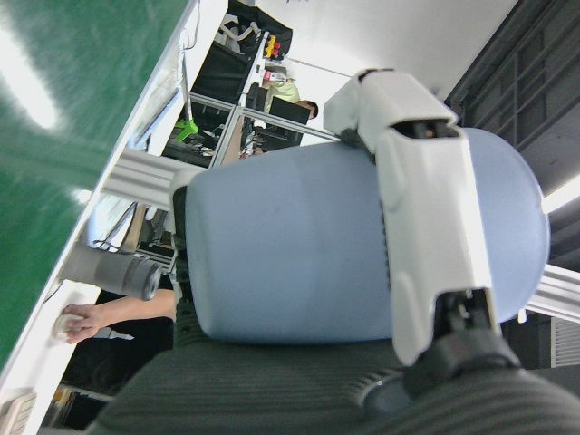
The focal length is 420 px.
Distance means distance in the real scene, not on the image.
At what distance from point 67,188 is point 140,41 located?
0.132 metres

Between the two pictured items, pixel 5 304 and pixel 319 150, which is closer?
pixel 319 150

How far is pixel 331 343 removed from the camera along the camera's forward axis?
106 millimetres

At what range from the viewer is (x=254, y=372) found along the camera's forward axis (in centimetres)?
9.0

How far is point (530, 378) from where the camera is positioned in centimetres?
6.7

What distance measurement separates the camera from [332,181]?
0.104 m

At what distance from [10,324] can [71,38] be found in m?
0.171

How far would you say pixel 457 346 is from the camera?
70 millimetres

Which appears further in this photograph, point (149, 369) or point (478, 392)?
point (149, 369)

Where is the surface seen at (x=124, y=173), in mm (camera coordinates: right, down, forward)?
(-213, -60, 537)

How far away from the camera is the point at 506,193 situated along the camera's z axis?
11.0cm

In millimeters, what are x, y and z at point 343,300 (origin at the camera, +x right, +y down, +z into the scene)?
(13, 19, 100)

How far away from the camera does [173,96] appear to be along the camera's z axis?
1.055 metres

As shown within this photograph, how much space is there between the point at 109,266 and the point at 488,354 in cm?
80.6

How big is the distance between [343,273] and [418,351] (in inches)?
1.09

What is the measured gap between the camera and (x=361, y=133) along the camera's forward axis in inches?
4.02

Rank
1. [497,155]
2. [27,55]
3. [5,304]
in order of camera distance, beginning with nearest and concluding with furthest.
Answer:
1. [497,155]
2. [27,55]
3. [5,304]

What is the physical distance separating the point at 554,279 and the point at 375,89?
1.990ft

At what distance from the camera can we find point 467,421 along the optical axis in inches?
2.47

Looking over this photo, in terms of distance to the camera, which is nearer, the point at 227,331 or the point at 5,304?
the point at 227,331

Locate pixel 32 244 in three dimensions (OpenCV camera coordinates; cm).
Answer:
(-15.4, 1.4, 24.9)

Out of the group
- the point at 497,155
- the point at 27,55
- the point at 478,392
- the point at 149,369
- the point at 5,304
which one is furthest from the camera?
the point at 5,304
